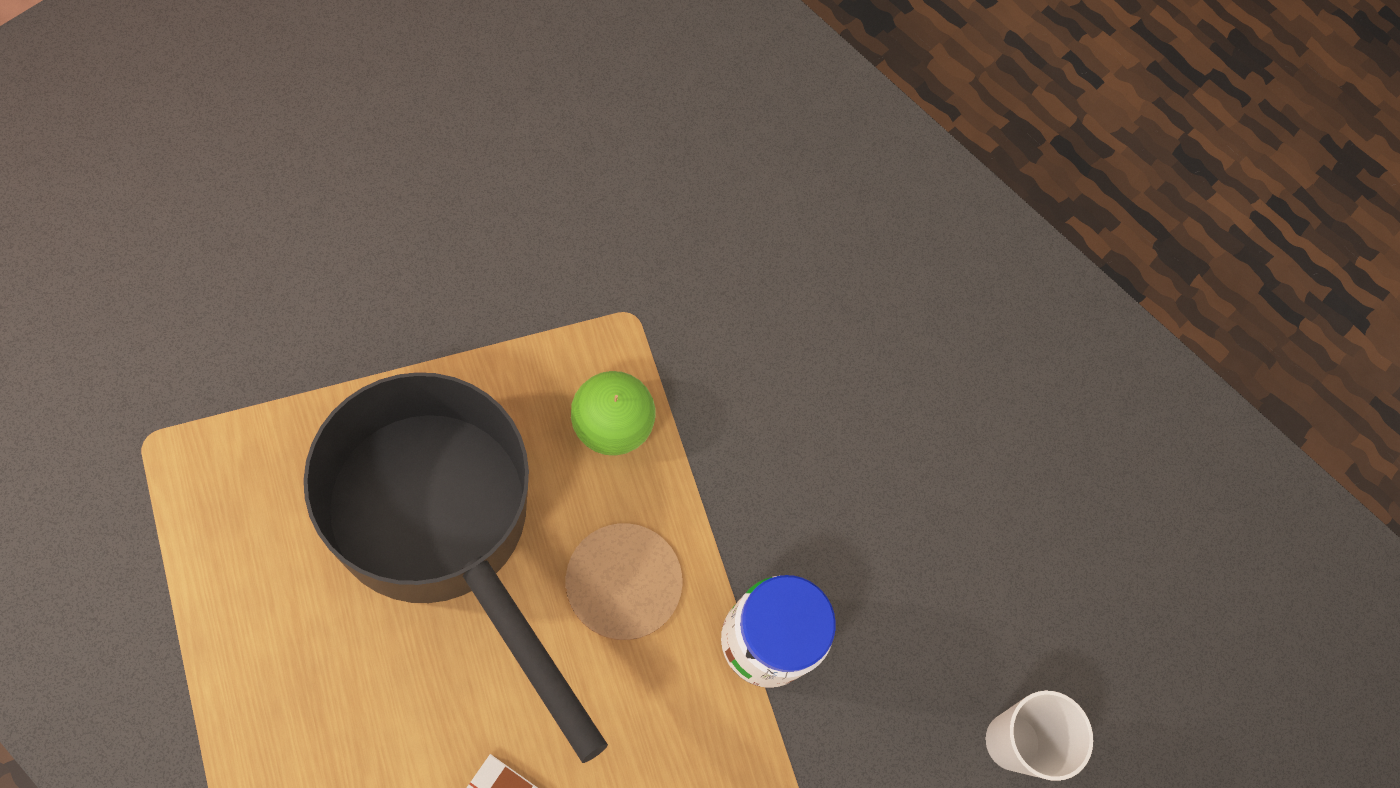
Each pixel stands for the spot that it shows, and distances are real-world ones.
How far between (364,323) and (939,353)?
0.526 metres

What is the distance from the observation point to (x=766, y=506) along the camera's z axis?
105.0 centimetres

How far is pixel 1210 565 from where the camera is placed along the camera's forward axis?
1084mm

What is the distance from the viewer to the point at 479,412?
99.5cm

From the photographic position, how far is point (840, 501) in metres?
1.060

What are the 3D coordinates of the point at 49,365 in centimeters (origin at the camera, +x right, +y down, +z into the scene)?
(-55.0, -2.4, 101.1)

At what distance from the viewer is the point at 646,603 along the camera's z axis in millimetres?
1002

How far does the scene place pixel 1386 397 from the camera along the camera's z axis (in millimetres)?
1972

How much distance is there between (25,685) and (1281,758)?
1.034 metres

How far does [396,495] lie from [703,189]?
40.8cm

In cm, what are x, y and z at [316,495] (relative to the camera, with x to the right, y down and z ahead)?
(-30.2, 8.0, 94.0)

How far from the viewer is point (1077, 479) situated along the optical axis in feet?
3.596

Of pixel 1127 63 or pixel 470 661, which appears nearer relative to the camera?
pixel 470 661

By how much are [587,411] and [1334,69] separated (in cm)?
184.1

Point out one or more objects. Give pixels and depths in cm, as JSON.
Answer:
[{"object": "pot", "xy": [435, 511], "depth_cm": 100.6}, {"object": "coaster", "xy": [623, 581], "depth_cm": 100.6}]

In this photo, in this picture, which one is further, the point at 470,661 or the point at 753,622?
the point at 470,661

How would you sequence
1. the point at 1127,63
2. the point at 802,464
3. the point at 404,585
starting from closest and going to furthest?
the point at 404,585, the point at 802,464, the point at 1127,63

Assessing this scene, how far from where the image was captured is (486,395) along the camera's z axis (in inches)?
37.43
